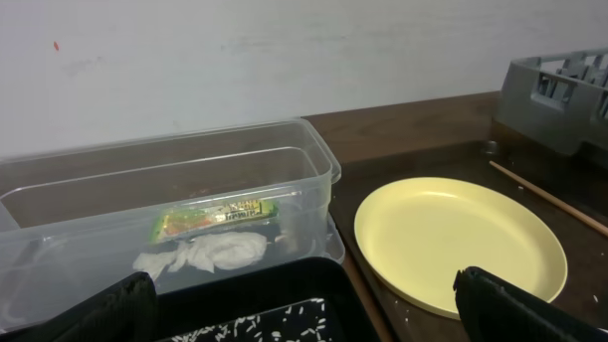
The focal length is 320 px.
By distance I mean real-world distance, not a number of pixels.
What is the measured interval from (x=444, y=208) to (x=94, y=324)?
358 millimetres

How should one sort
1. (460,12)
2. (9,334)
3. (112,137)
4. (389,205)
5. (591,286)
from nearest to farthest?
(9,334) < (591,286) < (389,205) < (112,137) < (460,12)

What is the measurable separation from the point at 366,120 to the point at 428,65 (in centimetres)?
18.0

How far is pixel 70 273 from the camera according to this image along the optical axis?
24.0cm

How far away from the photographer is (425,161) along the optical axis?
0.453m

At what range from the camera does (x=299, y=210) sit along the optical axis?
0.885ft

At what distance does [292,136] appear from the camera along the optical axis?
13.95 inches

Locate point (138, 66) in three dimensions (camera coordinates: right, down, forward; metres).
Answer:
(-0.266, -0.169, 0.516)

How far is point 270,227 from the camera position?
273 mm

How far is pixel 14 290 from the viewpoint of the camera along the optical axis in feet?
0.773

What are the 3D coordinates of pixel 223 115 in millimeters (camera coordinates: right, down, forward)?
(-147, -100, 588)

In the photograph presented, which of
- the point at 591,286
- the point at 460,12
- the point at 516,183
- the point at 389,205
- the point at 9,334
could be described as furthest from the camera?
the point at 460,12

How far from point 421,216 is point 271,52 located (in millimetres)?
372

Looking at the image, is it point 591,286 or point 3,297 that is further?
point 591,286

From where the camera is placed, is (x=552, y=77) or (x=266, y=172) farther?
(x=552, y=77)

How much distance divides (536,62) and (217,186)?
565mm

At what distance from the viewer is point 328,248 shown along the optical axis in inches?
12.50

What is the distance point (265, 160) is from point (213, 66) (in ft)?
0.872

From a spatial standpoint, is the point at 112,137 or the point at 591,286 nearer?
the point at 591,286

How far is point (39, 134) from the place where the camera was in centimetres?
53.1

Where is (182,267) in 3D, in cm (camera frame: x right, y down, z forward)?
(-10.5, 8.4, 27.7)

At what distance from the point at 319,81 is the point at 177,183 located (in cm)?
34.6

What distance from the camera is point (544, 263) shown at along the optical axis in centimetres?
28.6
